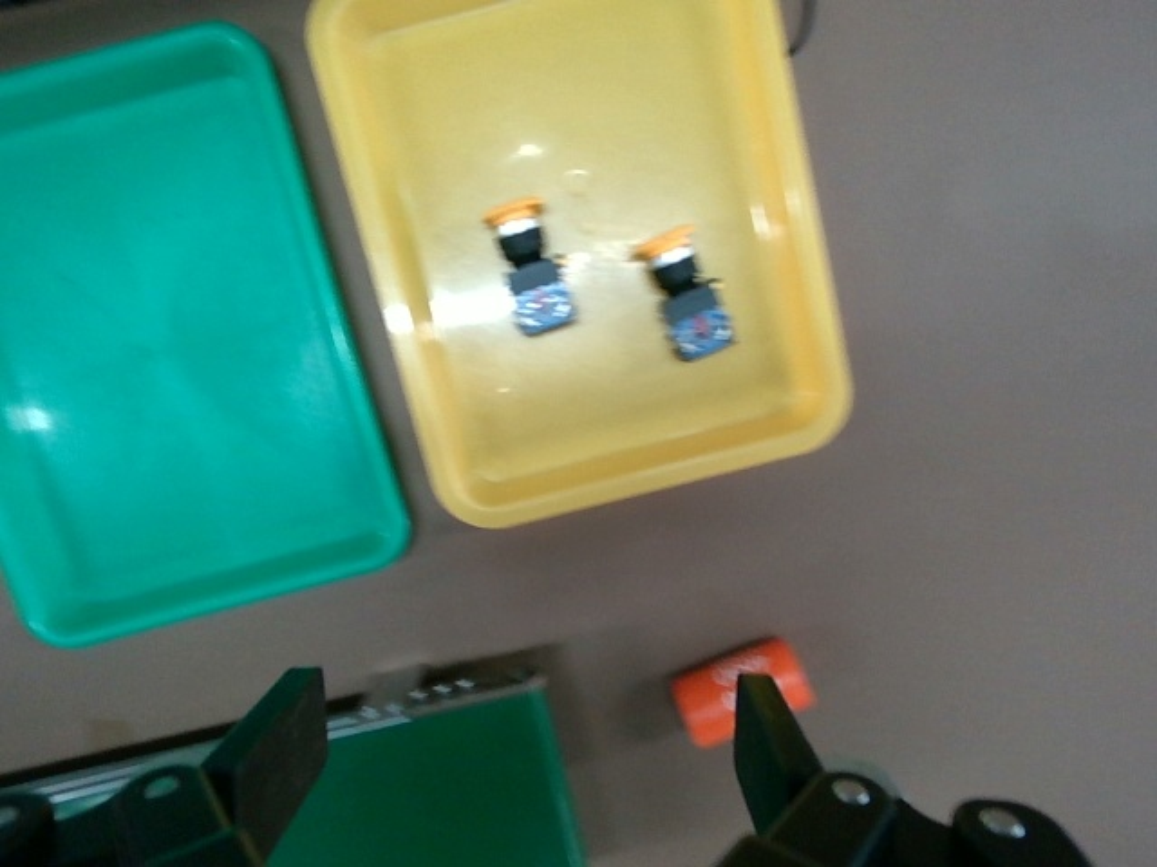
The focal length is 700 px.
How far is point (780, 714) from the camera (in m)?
0.128
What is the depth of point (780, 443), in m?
0.442
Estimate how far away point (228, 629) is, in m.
0.470
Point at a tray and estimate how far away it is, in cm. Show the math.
Location: (194, 468)
Edge pixels: (76, 57), (221, 607)
Size in pixels = sqrt((221 - 76)^2 + (607 - 57)^2) = 569 px
Physical size ≈ 33.6 cm
Depth = focal length * physical size / size in pixels = 700 * 33.6 / 569 = 41.3 cm
